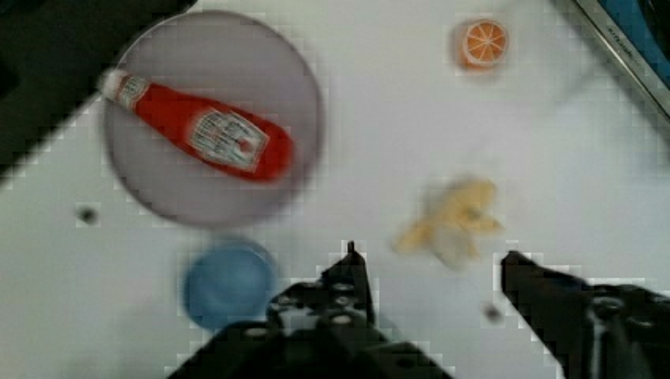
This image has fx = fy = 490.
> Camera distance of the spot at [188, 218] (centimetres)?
57.4 cm
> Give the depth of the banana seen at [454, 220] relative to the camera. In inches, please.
23.1 in
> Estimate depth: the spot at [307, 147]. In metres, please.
0.580 m
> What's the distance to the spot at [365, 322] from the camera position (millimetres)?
110 mm
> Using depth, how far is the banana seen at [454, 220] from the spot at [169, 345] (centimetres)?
36.7 cm
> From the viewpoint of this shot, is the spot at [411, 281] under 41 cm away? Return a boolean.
false
